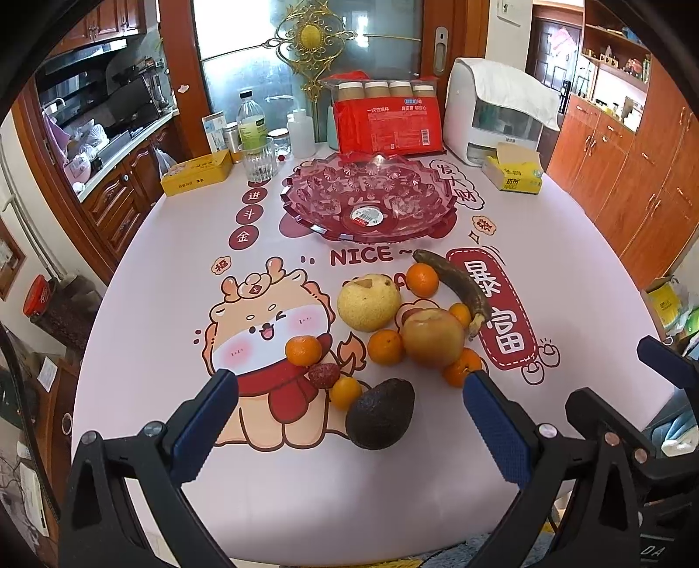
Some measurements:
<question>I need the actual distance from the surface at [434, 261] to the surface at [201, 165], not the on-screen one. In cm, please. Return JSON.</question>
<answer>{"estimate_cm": 59.7}</answer>
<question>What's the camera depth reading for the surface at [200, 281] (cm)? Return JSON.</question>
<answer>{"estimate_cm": 37.9}</answer>
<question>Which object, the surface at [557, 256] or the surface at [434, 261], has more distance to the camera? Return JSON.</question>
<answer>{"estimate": "surface at [557, 256]"}</answer>
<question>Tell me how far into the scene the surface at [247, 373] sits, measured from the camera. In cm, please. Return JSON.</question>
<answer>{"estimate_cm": 29.3}</answer>
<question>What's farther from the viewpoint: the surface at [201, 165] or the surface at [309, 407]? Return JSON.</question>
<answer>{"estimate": "surface at [201, 165]"}</answer>
